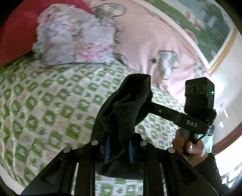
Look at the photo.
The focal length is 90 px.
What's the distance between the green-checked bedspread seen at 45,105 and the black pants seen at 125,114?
Roughly 25.4 centimetres.
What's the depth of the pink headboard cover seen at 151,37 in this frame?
41.3 centimetres, roughly.
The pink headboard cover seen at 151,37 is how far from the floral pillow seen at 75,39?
Just about 39.4 centimetres.
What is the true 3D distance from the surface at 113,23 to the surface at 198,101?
My estimate is 52.7 centimetres.
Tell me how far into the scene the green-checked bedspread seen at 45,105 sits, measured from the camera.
Somewhere near 21.0 centimetres.
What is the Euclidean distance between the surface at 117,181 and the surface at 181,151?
I'd say 18.7 centimetres.
